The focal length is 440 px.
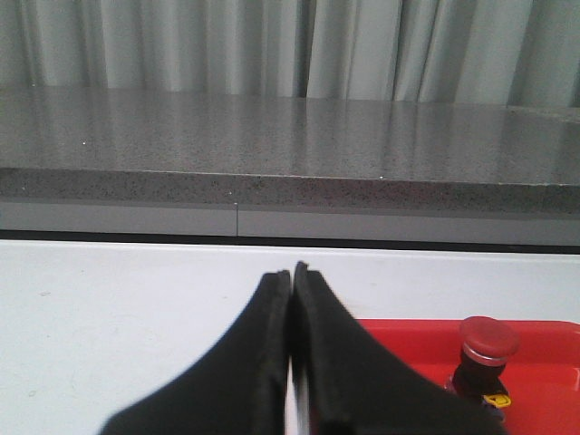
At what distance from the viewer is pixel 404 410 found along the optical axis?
6.1 cm

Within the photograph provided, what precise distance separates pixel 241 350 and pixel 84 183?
52.4 centimetres

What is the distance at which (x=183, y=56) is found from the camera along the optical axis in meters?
1.042

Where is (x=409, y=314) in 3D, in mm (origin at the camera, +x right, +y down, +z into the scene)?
(121, 120, 455)

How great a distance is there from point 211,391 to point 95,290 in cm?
45.8

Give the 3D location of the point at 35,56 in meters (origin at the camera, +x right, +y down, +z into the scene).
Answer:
(-0.600, -0.331, 1.054)

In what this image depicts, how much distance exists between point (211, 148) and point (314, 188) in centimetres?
18.1

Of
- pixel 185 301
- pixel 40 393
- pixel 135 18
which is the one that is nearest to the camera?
pixel 40 393

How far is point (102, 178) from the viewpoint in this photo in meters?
0.540

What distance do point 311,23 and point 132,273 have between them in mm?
740

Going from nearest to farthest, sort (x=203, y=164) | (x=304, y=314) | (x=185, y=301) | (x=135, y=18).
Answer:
(x=304, y=314), (x=185, y=301), (x=203, y=164), (x=135, y=18)

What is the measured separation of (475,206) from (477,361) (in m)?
0.294

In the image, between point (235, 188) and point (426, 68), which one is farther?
point (426, 68)

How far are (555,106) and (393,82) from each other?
1.303 feet

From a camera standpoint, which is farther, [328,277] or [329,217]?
[329,217]

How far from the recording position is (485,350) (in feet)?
0.962

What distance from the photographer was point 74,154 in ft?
1.928

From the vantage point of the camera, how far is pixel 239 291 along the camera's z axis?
0.480 meters

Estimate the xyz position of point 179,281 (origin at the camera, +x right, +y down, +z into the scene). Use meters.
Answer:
(-0.123, 0.093, 0.495)

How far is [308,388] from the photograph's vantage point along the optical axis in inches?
3.06

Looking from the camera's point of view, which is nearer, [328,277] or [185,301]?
[185,301]

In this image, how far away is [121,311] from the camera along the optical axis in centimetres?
44.2

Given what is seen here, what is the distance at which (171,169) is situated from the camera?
54.8 centimetres
